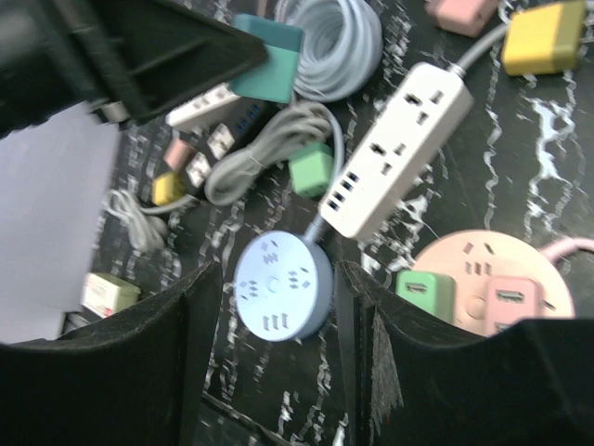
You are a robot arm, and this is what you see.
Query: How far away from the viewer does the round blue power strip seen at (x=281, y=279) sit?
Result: 35.8 centimeters
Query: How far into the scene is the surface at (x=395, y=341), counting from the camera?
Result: 6.7 centimeters
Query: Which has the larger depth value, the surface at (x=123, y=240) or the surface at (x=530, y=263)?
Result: the surface at (x=123, y=240)
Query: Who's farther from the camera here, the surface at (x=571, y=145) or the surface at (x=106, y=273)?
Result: the surface at (x=106, y=273)
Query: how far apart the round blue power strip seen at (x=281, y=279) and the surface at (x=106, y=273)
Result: 43.1 centimeters
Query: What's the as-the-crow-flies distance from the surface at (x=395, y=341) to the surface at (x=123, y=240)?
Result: 64.1 centimeters
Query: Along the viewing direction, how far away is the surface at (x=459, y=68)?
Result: 30.0 centimeters
